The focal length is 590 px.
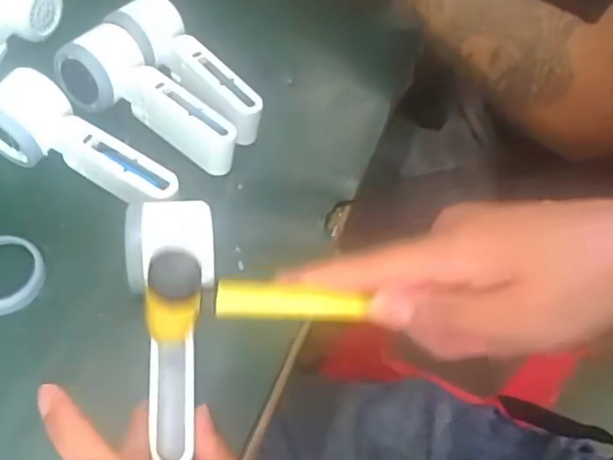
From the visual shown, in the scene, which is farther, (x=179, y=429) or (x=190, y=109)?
(x=190, y=109)

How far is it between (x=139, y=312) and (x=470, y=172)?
1.306 feet

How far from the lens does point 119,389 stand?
0.351 metres

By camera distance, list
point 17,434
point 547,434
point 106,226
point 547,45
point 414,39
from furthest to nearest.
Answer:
point 414,39 > point 547,434 > point 547,45 > point 106,226 > point 17,434

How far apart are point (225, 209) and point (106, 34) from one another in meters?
0.175

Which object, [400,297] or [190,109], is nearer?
[400,297]

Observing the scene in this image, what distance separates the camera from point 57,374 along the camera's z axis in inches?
13.64

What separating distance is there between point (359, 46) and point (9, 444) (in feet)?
1.515

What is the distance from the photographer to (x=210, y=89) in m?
0.452

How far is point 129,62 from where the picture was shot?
17.82 inches

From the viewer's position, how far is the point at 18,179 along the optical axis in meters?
0.424

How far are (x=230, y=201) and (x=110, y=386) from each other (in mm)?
160

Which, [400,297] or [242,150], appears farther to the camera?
[242,150]

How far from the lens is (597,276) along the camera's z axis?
0.276m

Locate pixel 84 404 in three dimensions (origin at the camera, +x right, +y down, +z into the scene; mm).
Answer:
(-135, 105, 340)

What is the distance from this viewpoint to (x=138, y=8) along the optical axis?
47.9cm

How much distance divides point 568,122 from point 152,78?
0.317 metres

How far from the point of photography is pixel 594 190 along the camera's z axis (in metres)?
0.634

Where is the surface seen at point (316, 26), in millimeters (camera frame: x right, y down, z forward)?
(6, -205, 600)

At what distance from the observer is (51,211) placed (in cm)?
40.7

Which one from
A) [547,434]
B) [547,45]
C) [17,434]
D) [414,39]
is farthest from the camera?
[414,39]

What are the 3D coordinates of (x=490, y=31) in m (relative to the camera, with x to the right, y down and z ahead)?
(0.141, -0.158, 0.496)

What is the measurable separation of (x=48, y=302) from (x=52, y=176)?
0.109 m
